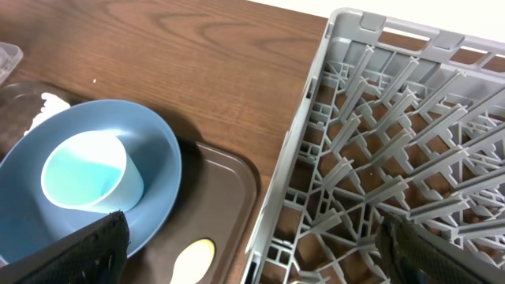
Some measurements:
[request] How far off is the blue plate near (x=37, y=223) from the hand's fingertips? Give it in cm.
[reply] 31 cm.
